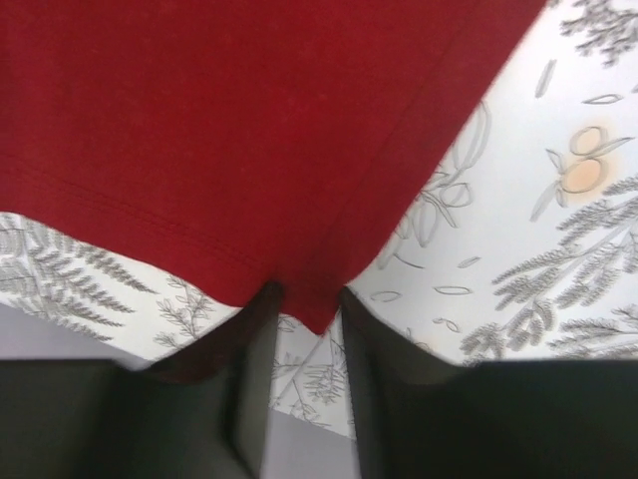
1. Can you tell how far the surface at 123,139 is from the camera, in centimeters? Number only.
12.3
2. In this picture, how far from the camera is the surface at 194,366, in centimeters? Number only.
7.1
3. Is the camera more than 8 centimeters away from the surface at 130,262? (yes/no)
Yes.
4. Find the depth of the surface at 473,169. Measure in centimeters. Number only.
11.7
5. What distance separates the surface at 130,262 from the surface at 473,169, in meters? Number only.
0.129
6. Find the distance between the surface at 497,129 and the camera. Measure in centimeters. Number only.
10.9
